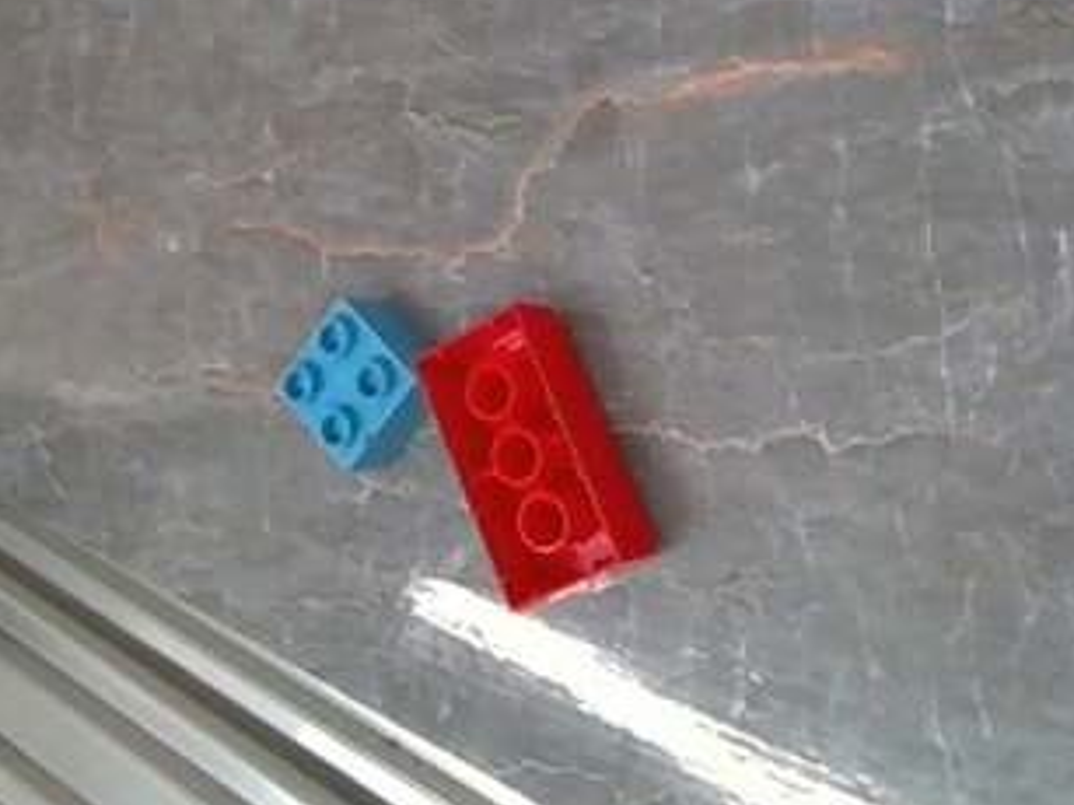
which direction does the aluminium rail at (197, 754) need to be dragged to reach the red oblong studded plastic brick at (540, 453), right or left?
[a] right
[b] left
[a]
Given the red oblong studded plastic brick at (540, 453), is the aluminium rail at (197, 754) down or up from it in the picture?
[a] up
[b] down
[b]
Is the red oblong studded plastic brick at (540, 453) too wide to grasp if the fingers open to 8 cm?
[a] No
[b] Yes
[a]
